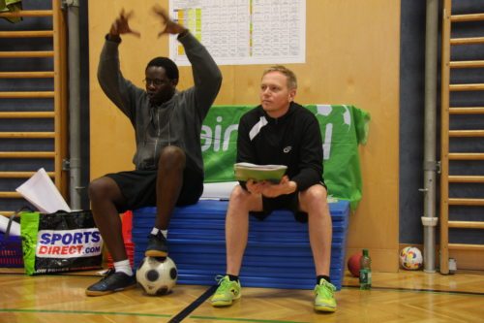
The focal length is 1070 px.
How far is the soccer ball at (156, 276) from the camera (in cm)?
453.9
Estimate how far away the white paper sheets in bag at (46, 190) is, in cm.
605.1
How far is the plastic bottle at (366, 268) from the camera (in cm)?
492.4
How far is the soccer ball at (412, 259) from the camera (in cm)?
591.8
